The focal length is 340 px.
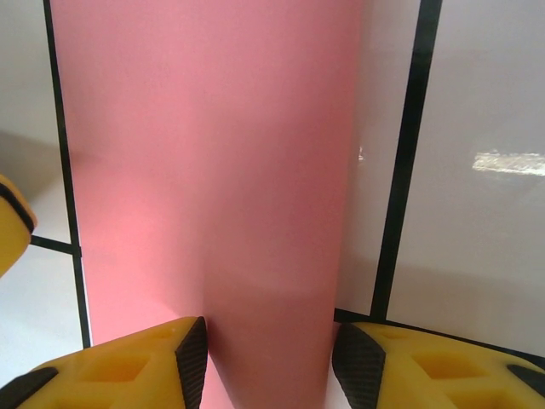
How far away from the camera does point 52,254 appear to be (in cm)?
11.8

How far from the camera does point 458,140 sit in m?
0.07

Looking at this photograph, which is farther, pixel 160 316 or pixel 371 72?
pixel 160 316

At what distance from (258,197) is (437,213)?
4.0 cm

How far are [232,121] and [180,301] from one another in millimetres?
56

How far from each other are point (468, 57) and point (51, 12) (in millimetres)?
105

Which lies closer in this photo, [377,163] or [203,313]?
[377,163]

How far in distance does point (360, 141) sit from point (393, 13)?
0.03 m

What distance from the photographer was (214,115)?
7.9 centimetres

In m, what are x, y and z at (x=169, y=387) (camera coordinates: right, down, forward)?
(-0.021, 0.037, 0.068)

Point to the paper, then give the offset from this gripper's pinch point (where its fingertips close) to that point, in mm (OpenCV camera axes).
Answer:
(214, 171), offset (-16, -43, -10)

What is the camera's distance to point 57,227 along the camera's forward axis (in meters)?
0.11

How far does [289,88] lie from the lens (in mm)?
70

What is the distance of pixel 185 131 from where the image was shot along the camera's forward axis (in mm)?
84

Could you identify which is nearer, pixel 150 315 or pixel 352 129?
pixel 352 129

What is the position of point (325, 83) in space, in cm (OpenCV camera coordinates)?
(1.1, -2.6, 6.9)

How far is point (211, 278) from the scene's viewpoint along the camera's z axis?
0.09 m

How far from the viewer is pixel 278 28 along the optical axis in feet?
0.22
